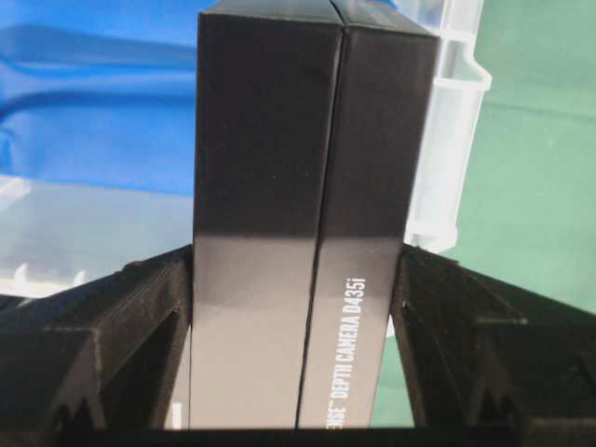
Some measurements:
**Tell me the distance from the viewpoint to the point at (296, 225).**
143 millimeters

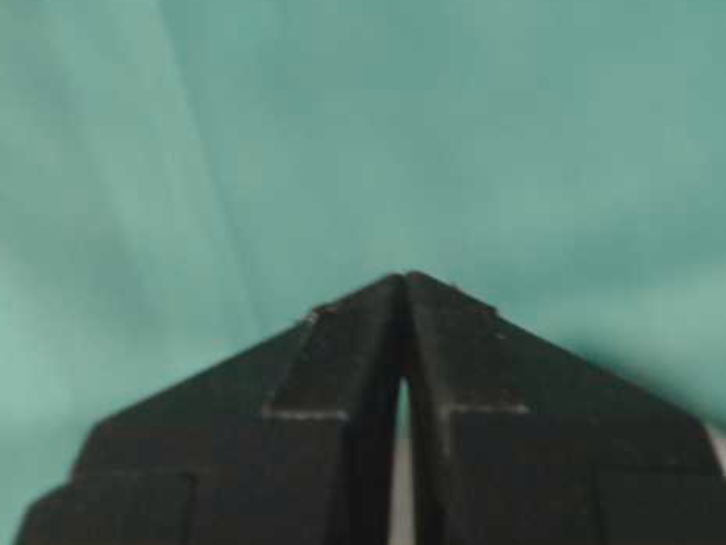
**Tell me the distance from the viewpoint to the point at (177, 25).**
402 millimeters

